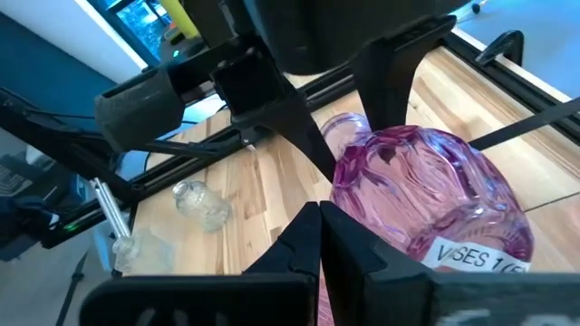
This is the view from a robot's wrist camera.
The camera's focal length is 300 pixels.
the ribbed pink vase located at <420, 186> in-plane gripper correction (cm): 3.4 to the right; 1.1 up
